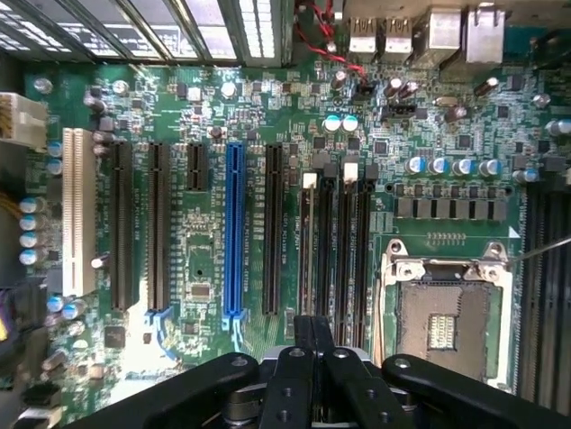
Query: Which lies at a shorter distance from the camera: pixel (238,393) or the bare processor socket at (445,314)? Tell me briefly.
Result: Pixel (238,393).
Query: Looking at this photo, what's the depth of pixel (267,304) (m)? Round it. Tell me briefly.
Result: About 0.19 m.
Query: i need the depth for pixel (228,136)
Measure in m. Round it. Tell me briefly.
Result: Roughly 0.19 m from the viewpoint.
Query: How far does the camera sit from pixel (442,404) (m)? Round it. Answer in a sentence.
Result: I'd estimate 0.09 m.
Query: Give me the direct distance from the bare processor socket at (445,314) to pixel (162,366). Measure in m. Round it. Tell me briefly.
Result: Around 0.16 m, point to point.
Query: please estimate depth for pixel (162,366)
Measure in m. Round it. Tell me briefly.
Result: Estimated at 0.20 m.
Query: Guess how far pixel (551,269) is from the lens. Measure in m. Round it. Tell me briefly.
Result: Roughly 0.20 m.
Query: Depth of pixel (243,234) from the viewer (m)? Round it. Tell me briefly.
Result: About 0.19 m.
